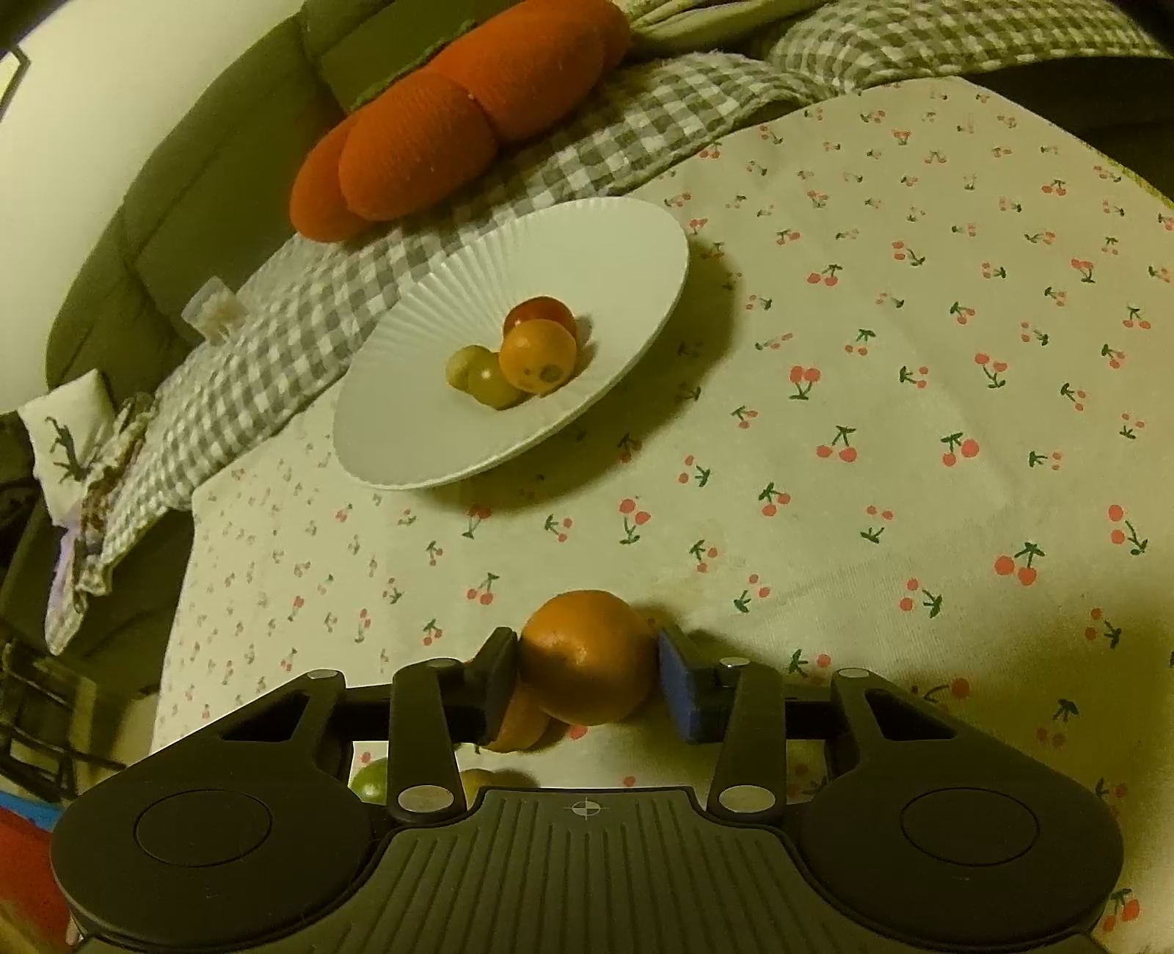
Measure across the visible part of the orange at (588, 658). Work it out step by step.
Real span ~ 3.5 cm
Edge pixels: (588, 590), (588, 726)
Span in the image = 726 - 590 = 136 px
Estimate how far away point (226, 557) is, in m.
0.388
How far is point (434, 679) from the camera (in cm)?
9.1
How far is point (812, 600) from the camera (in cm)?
15.5
